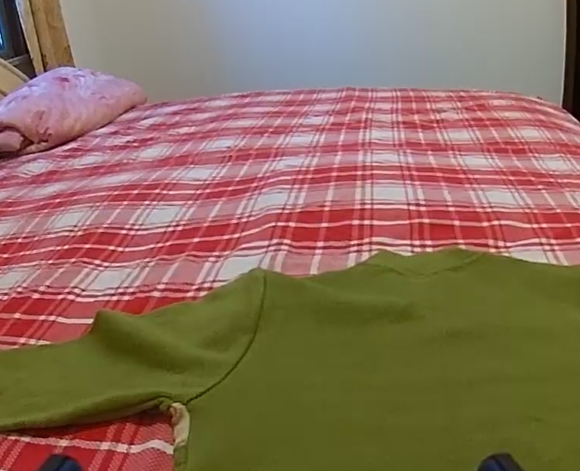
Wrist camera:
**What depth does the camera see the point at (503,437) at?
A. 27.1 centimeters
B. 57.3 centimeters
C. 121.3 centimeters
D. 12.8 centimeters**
A.

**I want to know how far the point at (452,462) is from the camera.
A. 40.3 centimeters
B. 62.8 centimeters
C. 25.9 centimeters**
C.

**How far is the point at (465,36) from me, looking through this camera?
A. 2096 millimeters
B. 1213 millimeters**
A.

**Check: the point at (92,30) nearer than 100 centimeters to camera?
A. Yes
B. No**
B.

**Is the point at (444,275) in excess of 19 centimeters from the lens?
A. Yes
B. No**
A.

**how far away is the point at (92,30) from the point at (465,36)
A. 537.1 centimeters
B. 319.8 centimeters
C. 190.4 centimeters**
C.

